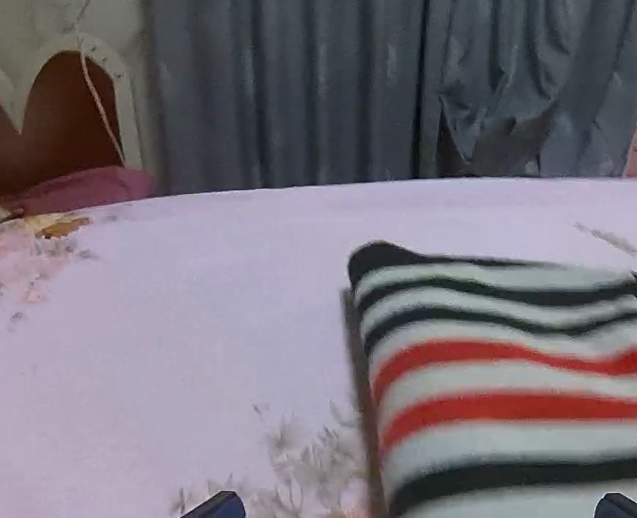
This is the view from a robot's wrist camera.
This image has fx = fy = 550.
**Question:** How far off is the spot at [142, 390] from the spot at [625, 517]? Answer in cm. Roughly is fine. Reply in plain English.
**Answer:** That's roughly 27cm.

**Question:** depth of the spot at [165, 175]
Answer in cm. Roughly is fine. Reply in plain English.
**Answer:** Somewhere near 159cm.

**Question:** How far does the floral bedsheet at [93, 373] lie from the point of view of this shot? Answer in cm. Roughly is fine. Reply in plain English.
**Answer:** Somewhere near 32cm.

